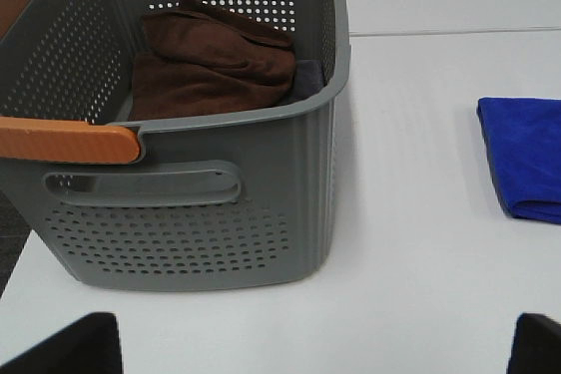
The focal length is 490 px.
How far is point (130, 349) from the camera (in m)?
0.389
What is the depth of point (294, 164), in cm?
29.6
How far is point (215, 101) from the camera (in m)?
0.516
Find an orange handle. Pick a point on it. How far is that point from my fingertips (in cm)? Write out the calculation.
Where the fingertips would meet: pixel (317, 346), depth: about 12.1 cm
Orange handle: pixel (65, 140), depth: about 26.7 cm
Forward = object depth - fingertip depth = 26.7 - 12.1 = 14.6 cm
Right of the fingertips: about -13.5 cm
Down from the fingertips: about -7.3 cm
Distance = sqrt(forward^2 + right^2 + down^2) = sqrt(14.6^2 + (-13.5)^2 + (-7.3)^2) = 21.2 cm
